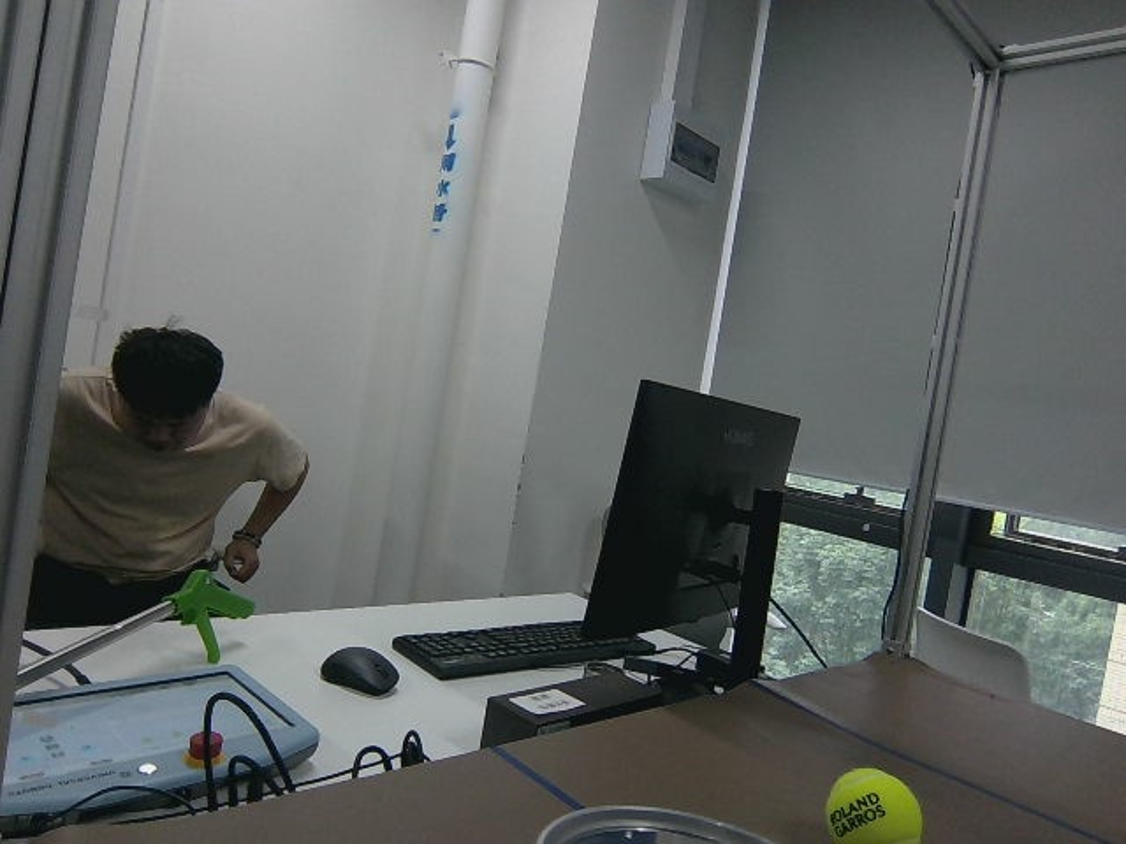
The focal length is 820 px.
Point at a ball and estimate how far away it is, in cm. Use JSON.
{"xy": [870, 807], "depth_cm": 59.8}
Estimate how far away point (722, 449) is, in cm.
111.8
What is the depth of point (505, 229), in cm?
252.1
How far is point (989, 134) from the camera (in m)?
1.244
